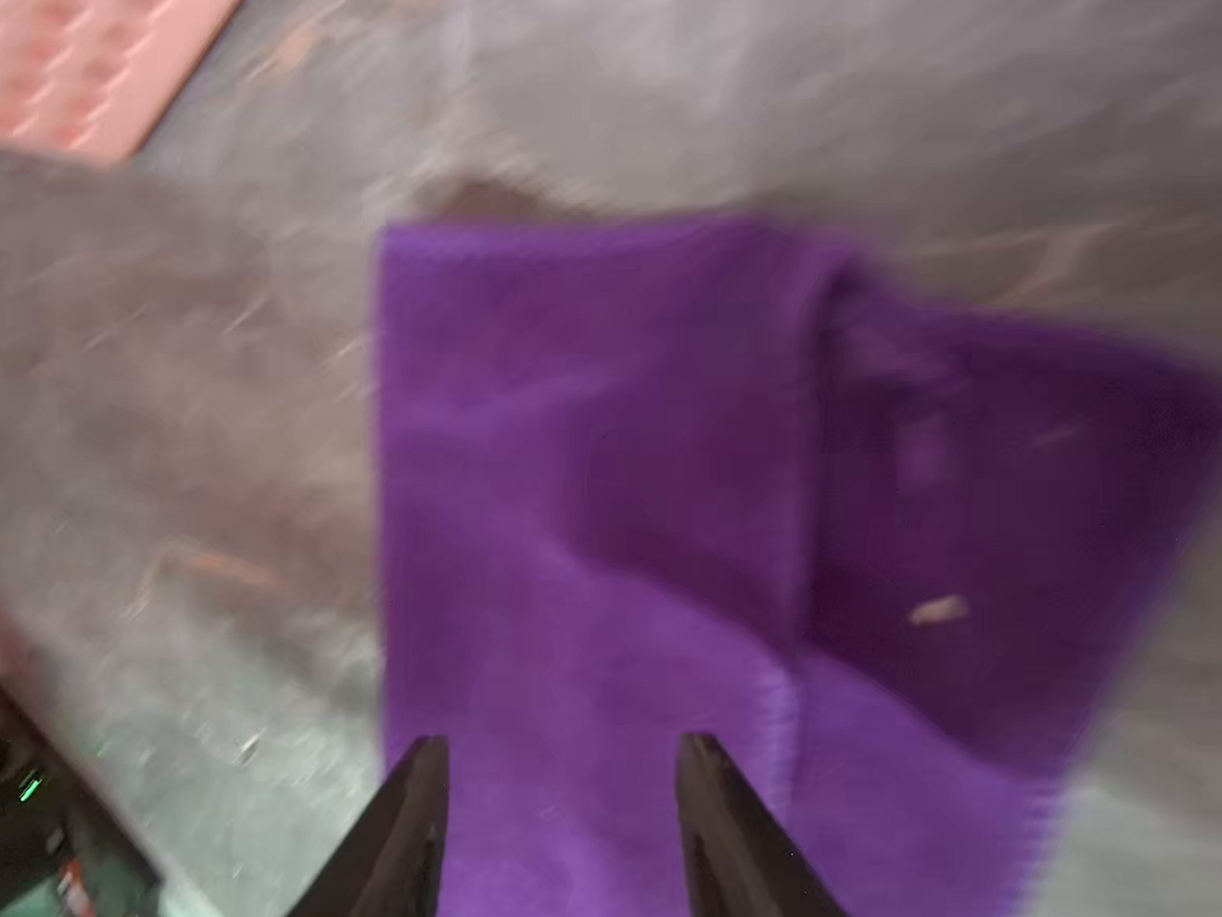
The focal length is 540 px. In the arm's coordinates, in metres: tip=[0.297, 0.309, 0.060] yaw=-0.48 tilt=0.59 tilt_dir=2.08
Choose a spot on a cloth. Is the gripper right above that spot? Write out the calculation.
Cloth: at (585, 508)
Going straight down, the gripper lands at: (648, 653)
Offset right in the picture: about -0.018 m
Offset up in the picture: about 0.034 m
Picture right, in the arm's axes = (cos(yaw), sin(yaw)) = (cos(-0.48), sin(-0.48)) = (0.887, -0.462)
Picture up, in the arm's axes = (-sin(yaw), cos(yaw)) = (0.462, 0.887)
Move = offset right * picture right + offset up * picture up = -0.018 * (0.887, -0.462) + 0.034 * (0.462, 0.887) = (0.000, 0.038) m
Target = tip + move = (0.297, 0.309) + (0.000, 0.038) = (0.297, 0.347) m
Distance to move = sqrt(0.000^2 + 0.038^2) = 0.038 m
Lined up (within 0.02 m)? 0.038 >= 0.02, so no
